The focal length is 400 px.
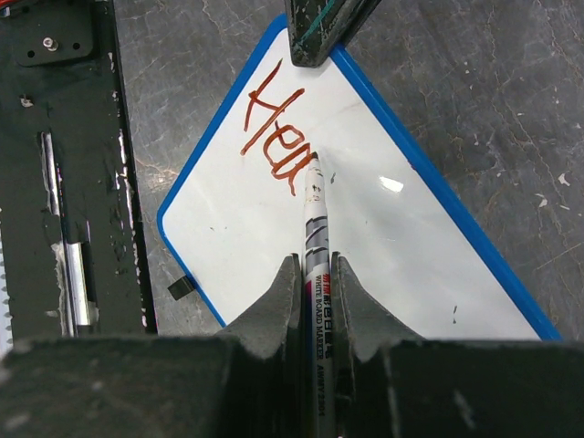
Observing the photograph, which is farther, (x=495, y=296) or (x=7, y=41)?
(x=7, y=41)

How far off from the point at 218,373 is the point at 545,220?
34.1cm

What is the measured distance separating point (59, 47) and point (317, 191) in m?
0.315

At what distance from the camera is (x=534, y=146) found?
30.6 centimetres

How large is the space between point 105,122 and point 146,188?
6.9cm

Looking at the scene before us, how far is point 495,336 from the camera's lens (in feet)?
0.573

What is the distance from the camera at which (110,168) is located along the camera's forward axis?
35.0 centimetres

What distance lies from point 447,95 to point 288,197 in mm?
189

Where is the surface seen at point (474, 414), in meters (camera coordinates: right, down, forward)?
(0.014, 0.015, 0.029)

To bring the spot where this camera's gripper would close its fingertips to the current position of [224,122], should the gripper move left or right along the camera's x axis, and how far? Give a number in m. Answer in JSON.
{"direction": "left", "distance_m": 0.048}

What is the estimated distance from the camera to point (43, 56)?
0.354 m

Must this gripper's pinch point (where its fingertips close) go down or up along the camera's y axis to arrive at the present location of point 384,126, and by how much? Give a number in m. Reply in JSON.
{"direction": "up", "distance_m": 0.056}

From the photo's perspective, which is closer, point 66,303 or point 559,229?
point 559,229

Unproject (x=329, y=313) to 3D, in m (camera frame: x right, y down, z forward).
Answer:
(0.010, 0.023, 0.097)

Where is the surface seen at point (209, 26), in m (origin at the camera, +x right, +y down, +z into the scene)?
(-0.071, -0.167, 0.347)

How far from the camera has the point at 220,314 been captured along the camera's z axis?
0.303 meters

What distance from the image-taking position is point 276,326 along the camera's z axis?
81mm

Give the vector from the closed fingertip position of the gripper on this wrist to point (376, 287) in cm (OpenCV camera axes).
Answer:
(3.3, 1.8, 5.1)

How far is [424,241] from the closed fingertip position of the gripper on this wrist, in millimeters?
54

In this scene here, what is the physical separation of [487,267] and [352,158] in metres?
0.075

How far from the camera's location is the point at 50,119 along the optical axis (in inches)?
14.01

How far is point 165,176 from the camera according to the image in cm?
34.3

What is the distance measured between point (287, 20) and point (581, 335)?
317 millimetres

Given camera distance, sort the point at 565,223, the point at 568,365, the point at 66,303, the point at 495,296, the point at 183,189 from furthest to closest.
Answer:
the point at 66,303 > the point at 565,223 > the point at 183,189 > the point at 495,296 > the point at 568,365

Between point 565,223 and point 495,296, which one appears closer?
point 495,296

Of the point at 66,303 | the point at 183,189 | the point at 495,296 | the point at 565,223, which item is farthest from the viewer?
the point at 66,303

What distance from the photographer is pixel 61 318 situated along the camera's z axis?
344 millimetres
